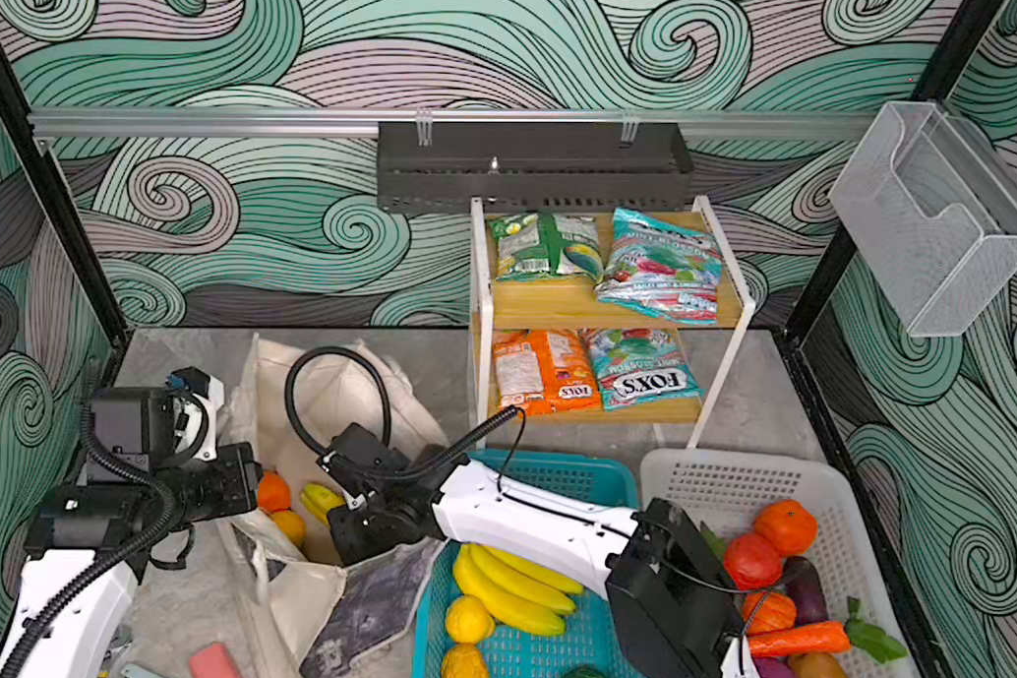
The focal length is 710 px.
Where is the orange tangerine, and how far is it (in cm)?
(789, 527), 92.5 cm
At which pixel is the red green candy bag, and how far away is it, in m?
(657, 269), 0.784 m
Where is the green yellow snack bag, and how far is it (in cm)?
(538, 243), 79.8 cm
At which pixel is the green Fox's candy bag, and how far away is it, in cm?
(632, 366), 93.3 cm
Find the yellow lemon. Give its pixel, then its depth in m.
(468, 621), 0.860 m
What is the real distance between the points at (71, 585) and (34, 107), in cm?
76.2
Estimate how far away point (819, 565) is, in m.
0.919
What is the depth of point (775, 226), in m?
1.125
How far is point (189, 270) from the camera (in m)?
1.181
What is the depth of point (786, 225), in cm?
112.3
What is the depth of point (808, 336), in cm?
125.1
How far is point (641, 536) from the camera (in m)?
0.565
